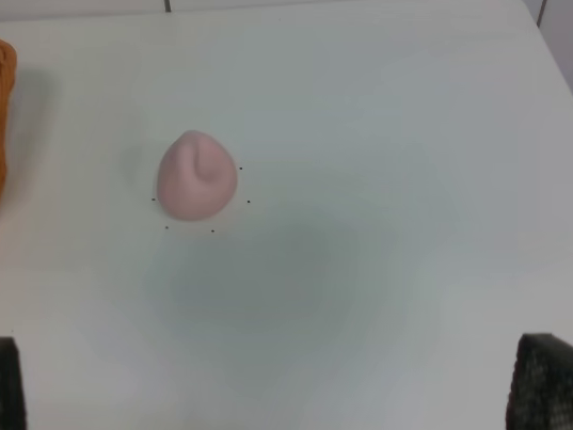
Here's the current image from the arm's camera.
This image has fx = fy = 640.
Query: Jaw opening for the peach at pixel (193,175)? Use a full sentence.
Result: For the peach at pixel (193,175), the width is 0.066 meters.
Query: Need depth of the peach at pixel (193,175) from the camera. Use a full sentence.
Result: The distance from the camera to the peach at pixel (193,175) is 0.478 meters.
